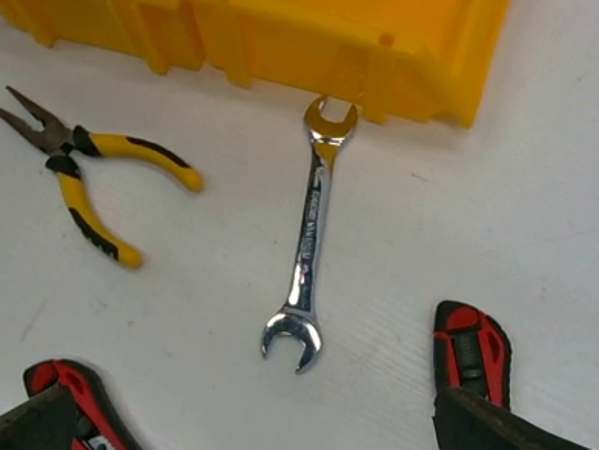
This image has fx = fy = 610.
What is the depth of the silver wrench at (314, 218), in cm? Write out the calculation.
True span ≈ 13.7 cm
Opposite edges: (292, 337), (334, 120)
Apparent span = √((334 - 292)² + (337 - 120)²) = 221 px
Distance from the camera = focal length × true span / apparent span = 610 × 13.7 / 221 = 37.8 cm
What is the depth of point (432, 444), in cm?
32.3
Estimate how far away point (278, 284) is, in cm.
35.6
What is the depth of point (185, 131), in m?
0.388
